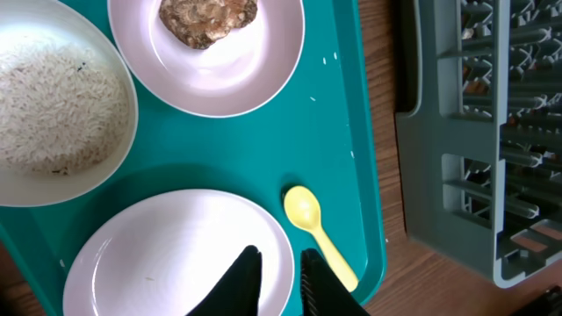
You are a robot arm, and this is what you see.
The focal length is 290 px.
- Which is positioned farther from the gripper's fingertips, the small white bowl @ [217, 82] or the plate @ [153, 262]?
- the plate
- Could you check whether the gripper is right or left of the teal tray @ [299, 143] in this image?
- left
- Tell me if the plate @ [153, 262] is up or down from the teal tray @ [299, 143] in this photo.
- down
